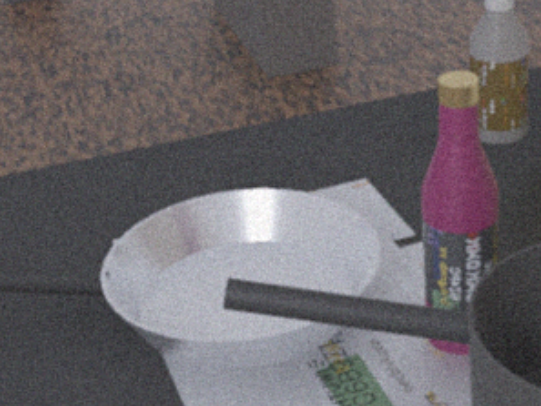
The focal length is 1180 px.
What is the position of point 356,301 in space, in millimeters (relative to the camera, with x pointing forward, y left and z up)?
(807, -59, -67)

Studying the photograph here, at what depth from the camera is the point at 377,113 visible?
4.444ft

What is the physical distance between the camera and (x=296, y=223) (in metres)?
1.117

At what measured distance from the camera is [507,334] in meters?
0.889

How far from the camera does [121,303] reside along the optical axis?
1.013 meters

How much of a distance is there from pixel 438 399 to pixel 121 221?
16.44 inches

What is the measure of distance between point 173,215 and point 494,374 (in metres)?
0.433

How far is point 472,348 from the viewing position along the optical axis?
79.3cm

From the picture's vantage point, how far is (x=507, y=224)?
112.0 centimetres

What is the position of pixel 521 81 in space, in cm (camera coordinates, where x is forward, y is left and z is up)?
(123.5, -26.7, 13.0)

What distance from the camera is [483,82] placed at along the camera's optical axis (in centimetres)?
123.6

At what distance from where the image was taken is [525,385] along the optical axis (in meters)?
0.736
